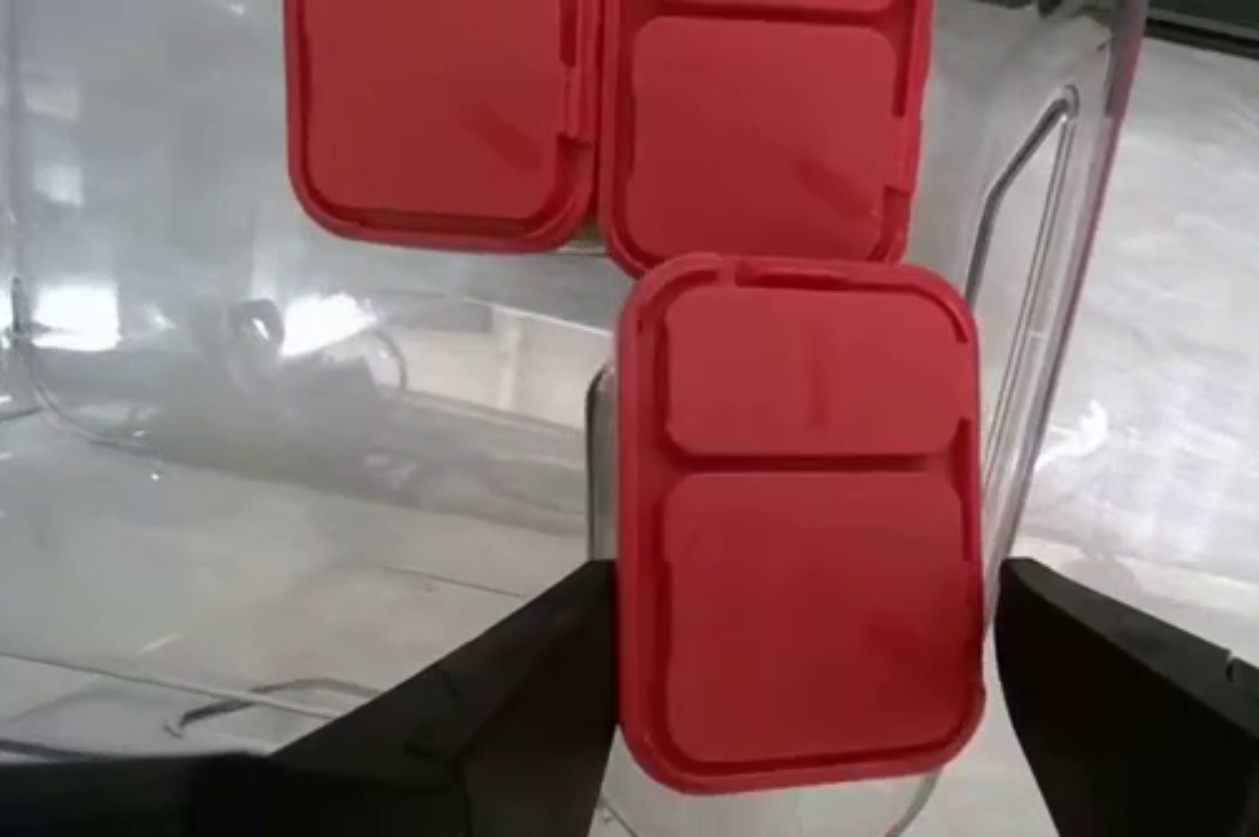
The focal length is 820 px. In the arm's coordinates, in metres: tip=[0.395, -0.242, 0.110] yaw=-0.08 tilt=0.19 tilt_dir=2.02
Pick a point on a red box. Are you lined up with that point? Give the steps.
Red box: pixel (801, 514)
Spot straight below the gripper: (812, 591)
Gap right in the image ≈ -0.002 m
Gap up in the image ≈ 0.012 m
Image right, in the arm's axes = (cos(yaw), sin(yaw)) = (cos(-0.08), sin(-0.08)) = (0.997, -0.080)
Image up, in the arm's axes = (-sin(yaw), cos(yaw)) = (0.080, 0.997)
Move = gap right × image right + gap up × image up = -0.002 × (0.997, -0.080) + 0.012 × (0.080, 0.997) = (-0.001, 0.012) m
Target = tip + move = (0.395, -0.242) + (-0.001, 0.012) = (0.394, -0.230) m
Length of the move = √((-0.001)² + 0.012²) = 0.012 m
Lined up (within 0.02 m)? 0.012 < 0.02, so yes
